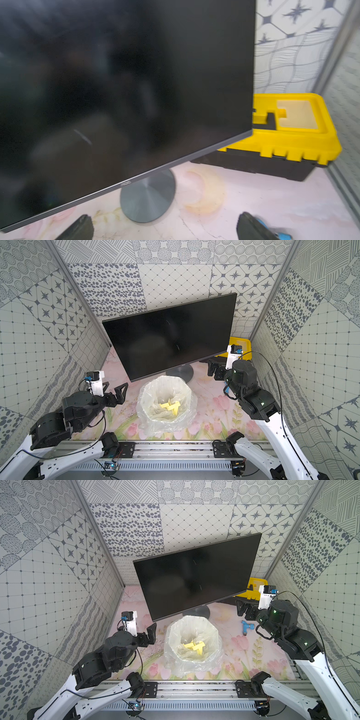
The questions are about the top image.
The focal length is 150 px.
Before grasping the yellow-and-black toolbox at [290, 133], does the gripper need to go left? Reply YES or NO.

NO.

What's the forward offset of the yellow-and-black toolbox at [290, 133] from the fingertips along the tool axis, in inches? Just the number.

10

